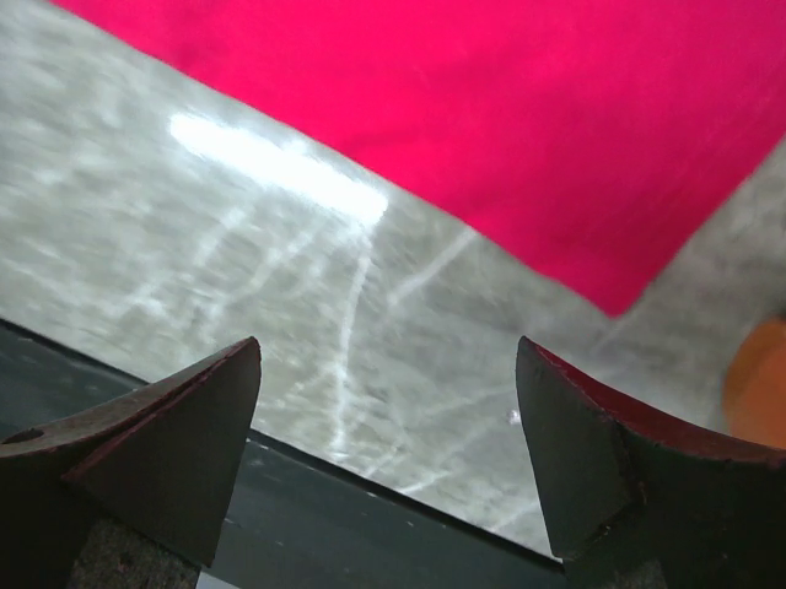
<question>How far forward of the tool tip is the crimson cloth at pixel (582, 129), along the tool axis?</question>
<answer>8.5 centimeters</answer>
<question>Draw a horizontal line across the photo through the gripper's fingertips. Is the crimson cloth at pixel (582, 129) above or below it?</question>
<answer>above</answer>
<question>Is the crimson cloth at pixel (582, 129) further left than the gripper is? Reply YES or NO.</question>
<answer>NO</answer>
